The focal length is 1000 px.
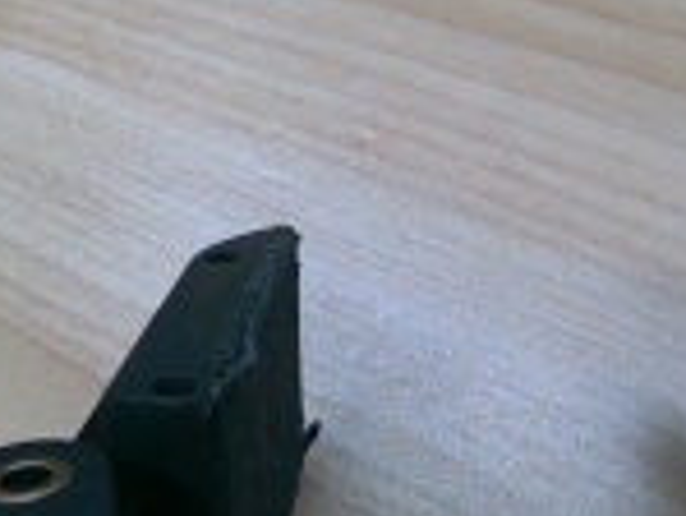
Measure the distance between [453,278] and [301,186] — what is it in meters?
0.024

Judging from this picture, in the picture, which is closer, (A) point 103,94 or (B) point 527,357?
(B) point 527,357

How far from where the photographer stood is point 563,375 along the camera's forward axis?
115 mm

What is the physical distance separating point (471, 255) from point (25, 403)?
0.056 metres

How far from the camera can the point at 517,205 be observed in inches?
5.05

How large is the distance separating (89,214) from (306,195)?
0.092 ft

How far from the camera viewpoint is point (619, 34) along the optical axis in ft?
0.470

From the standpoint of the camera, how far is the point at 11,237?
0.431 feet

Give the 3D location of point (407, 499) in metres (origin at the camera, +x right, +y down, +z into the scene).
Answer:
(0.007, 0.026, 0.108)

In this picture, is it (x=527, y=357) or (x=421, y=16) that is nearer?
(x=527, y=357)

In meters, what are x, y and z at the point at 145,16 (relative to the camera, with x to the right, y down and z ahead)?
(-0.029, -0.036, 0.152)

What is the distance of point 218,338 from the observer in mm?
79

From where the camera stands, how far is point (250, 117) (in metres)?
0.140

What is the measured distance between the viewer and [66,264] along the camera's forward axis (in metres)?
0.128

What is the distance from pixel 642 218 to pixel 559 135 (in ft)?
0.055

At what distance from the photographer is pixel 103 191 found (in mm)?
134

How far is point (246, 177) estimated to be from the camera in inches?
5.26

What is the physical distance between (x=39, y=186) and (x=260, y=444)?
67mm

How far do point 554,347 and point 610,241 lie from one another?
1.7cm

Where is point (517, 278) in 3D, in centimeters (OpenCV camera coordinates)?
(2.2, 0.3, 12.2)

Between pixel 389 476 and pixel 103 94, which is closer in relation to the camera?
pixel 389 476
